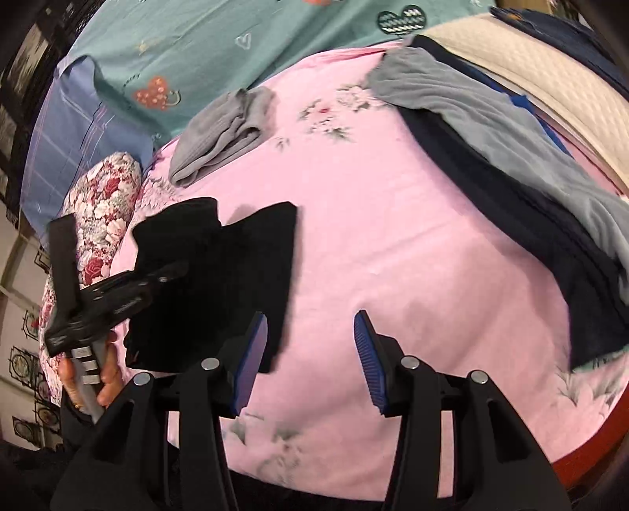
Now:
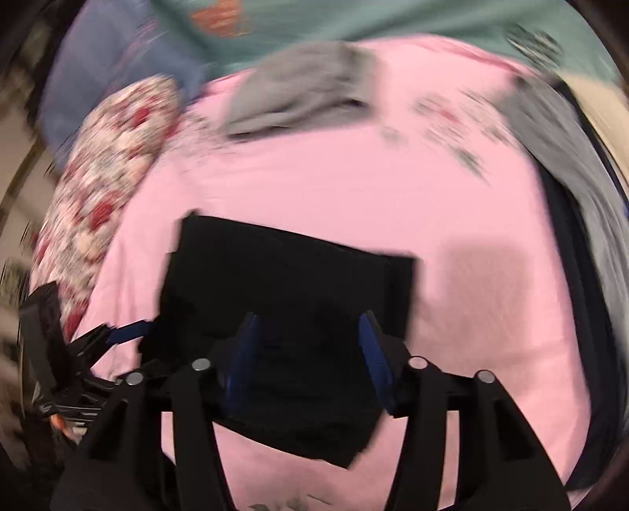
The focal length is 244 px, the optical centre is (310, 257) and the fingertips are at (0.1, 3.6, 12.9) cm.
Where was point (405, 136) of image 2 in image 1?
[288, 139]
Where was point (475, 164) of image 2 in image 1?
[344, 133]
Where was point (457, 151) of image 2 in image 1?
[331, 132]
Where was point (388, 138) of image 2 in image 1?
[278, 146]
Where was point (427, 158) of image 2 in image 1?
[306, 146]
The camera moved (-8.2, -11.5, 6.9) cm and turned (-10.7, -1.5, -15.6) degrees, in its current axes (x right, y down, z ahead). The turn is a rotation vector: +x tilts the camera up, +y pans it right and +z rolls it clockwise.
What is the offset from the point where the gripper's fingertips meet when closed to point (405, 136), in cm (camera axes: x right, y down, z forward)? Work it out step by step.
Match in image 1: (288, 139)
Lens distortion: too large to triangulate
Depth by eye: about 27.1 cm
Right of the camera: about 12.3 cm
Down from the camera: about -15.6 cm
From the fingertips = (right, down, depth) - fingertips = (12.3, -15.6, 27.1) - (0.1, 3.6, 12.9) = (12.2, -19.2, 14.2) cm
Between the fingers? no
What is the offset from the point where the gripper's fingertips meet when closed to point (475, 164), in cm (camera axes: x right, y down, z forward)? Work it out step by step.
Match in image 1: (344, 133)
Lens distortion: too large to triangulate
Depth by eye: about 22.6 cm
Right of the camera: about 19.8 cm
Down from the camera: about -11.1 cm
From the fingertips = (right, down, depth) - fingertips = (19.8, -11.1, 22.6) - (0.1, 3.6, 12.9) = (19.7, -14.7, 9.7) cm
Between the fingers? no
